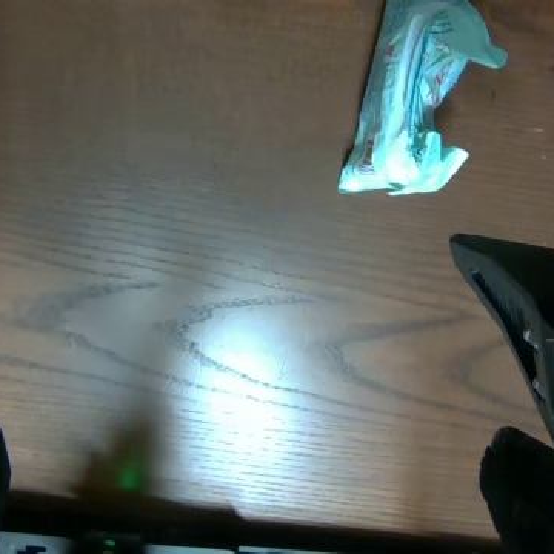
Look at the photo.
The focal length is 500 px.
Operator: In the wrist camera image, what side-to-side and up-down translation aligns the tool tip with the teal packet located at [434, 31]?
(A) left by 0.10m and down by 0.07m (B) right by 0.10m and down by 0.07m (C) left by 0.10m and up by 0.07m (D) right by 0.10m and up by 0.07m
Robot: (D) right by 0.10m and up by 0.07m
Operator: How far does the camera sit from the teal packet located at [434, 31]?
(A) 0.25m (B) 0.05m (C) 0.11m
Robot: (A) 0.25m
